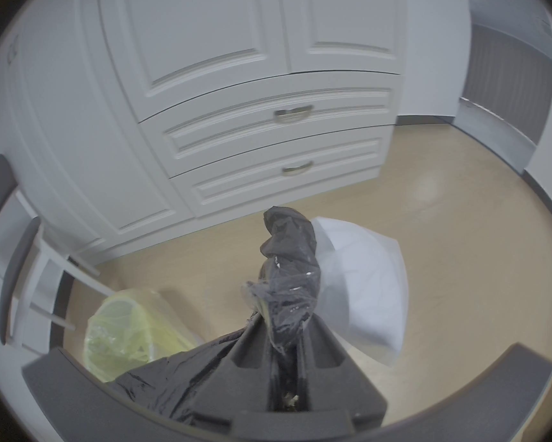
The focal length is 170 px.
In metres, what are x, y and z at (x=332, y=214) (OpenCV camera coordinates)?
(0.212, -0.025, 0.607)

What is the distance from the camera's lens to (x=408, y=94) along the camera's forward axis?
0.861m

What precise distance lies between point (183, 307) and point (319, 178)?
648 millimetres

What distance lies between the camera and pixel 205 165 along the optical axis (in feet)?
1.498

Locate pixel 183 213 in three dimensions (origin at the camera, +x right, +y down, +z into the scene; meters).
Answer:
(-0.338, -0.025, 0.568)

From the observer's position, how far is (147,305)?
0.240 meters

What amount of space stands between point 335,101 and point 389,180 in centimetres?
48.7

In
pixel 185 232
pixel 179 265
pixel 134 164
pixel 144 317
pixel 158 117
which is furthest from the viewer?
pixel 185 232

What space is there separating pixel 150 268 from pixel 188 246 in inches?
7.60

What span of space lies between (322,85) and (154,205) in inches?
25.18

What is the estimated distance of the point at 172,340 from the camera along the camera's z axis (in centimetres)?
21.4

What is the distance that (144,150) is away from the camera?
0.366m

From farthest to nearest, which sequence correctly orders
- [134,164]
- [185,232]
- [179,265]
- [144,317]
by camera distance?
[185,232] → [179,265] → [134,164] → [144,317]

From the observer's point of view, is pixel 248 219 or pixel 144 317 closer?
pixel 144 317

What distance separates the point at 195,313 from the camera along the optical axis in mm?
444

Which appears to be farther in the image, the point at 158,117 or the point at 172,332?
the point at 158,117

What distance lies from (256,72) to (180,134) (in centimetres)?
24.5

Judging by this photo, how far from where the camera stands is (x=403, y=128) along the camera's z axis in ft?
3.404

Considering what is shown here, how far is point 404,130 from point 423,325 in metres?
1.386

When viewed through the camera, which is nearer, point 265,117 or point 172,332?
point 172,332

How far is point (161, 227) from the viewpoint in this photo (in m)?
0.580

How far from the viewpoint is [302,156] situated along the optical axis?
51.6cm

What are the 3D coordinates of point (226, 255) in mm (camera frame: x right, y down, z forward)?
(-173, 120, 563)
